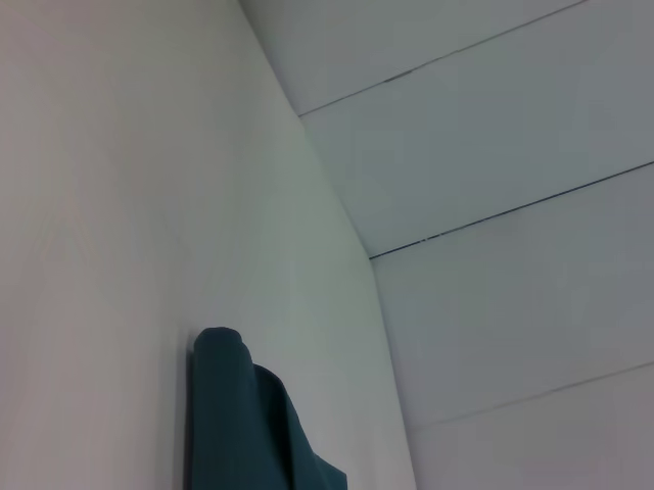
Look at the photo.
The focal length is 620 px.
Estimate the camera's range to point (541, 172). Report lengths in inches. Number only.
45.3
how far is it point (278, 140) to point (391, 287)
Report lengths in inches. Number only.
19.2
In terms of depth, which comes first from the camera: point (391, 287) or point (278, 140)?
point (278, 140)
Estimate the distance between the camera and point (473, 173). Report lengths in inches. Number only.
44.7
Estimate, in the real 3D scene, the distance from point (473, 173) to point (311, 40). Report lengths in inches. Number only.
15.8
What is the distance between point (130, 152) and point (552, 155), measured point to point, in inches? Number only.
36.2
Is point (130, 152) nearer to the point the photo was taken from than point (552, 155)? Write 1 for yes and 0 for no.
1
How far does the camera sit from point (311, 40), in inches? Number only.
36.1
